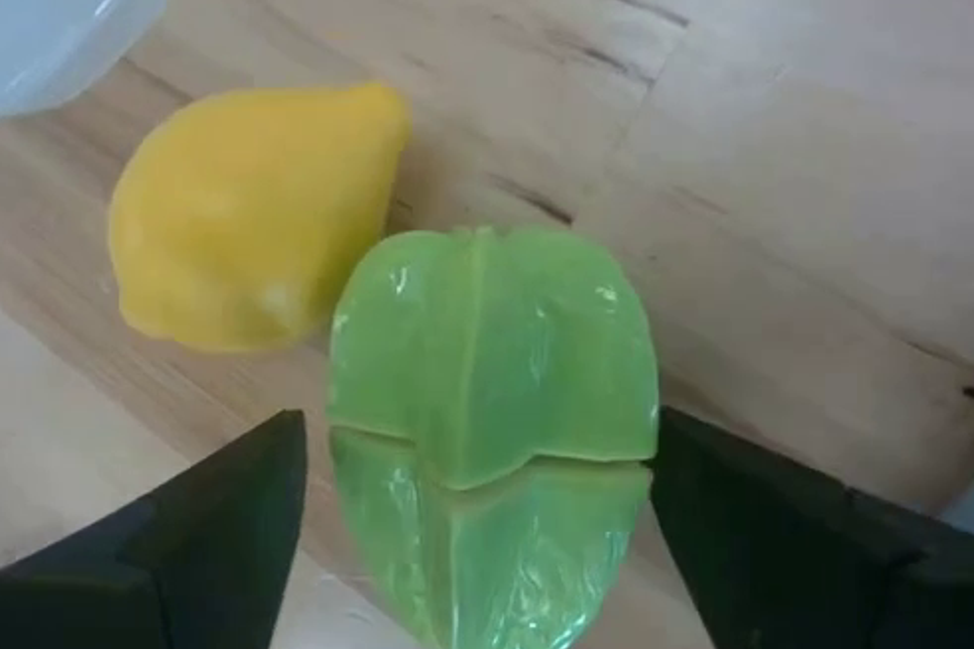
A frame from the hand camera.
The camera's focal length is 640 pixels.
Question: how wide would u say the small yellow lemon-shaped toy is
Report lengths in centimetres. Number only.
Answer: 4.6

Question: Work out how far the small yellow lemon-shaped toy located at column 250, row 195 is from the green toy vegetable located at column 494, row 393. Report lengths in centimetres. Number only.
Answer: 4.7

Question: the depth at the small yellow lemon-shaped toy? Report lengths in centimetres. Number only.
Answer: 9.7

